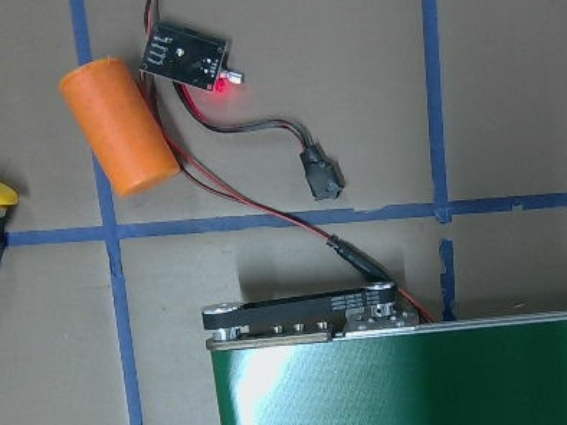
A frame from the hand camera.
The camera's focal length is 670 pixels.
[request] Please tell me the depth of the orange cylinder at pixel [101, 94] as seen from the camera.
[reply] Maybe 43.7 cm.
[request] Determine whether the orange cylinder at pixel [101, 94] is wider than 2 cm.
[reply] yes
